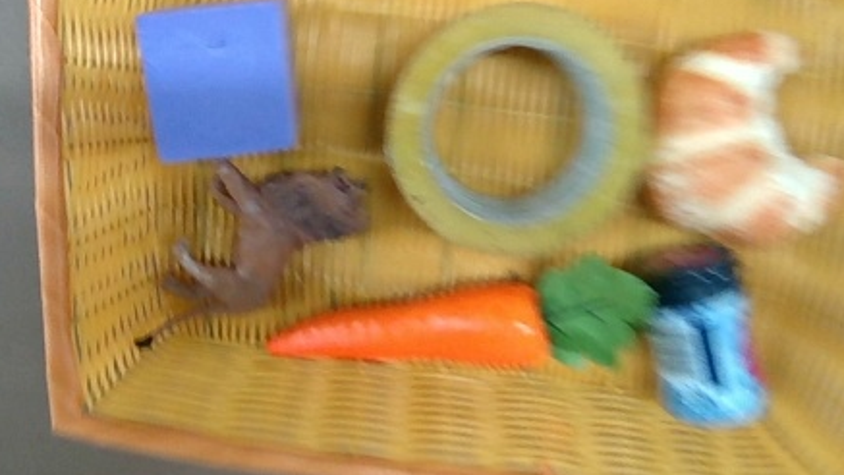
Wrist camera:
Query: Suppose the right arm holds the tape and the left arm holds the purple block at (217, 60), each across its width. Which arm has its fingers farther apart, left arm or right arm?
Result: Right arm.
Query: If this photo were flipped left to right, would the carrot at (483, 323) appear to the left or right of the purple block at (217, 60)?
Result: Left.
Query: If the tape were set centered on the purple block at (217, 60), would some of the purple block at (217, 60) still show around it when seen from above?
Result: No.
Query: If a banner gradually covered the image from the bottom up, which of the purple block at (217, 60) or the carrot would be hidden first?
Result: The carrot.
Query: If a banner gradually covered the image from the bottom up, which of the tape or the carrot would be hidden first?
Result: The carrot.
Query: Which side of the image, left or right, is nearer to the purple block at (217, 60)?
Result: Left.
